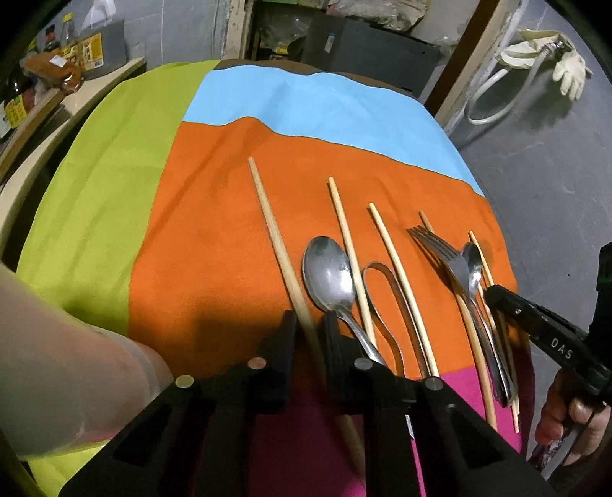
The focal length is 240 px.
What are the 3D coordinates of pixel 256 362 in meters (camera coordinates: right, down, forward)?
(-0.018, 0.037, 0.077)

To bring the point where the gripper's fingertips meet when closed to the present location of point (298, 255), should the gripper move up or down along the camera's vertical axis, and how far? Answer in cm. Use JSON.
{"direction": "up", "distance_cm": 3.6}

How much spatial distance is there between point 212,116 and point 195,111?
0.073ft

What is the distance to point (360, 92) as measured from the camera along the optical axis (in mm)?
251

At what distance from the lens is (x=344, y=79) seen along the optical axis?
0.850ft

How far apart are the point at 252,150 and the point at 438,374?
0.676 feet

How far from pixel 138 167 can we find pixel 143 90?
0.168 metres

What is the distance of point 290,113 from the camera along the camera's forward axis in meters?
0.193

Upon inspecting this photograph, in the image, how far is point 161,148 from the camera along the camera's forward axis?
0.144 metres

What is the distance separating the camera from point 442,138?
10.02 inches

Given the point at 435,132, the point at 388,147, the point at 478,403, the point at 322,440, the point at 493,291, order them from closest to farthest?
1. the point at 322,440
2. the point at 478,403
3. the point at 493,291
4. the point at 388,147
5. the point at 435,132

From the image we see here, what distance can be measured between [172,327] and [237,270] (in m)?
0.048

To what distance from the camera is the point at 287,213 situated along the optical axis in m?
0.148

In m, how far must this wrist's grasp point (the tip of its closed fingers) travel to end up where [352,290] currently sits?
0.031

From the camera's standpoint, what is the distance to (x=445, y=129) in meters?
0.641

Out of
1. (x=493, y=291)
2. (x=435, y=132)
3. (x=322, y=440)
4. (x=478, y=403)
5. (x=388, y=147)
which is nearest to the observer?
(x=322, y=440)

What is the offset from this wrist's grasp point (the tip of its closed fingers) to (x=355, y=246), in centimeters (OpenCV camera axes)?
(3.1, -4.3, 2.1)

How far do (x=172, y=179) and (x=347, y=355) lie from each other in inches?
5.97

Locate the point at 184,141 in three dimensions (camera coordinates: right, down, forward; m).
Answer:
(-0.097, -0.092, 0.150)

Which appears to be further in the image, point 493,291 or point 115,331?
point 493,291

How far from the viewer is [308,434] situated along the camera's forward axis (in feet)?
0.309

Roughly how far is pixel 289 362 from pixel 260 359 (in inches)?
0.42

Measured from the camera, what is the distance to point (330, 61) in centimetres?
70.7

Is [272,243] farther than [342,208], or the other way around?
[342,208]

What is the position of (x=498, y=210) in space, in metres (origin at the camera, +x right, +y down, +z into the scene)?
(0.630, -0.158, 0.575)

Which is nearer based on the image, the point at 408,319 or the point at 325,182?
the point at 408,319

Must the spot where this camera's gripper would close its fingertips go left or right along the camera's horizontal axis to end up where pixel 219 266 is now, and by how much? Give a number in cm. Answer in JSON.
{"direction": "left", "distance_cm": 4.8}
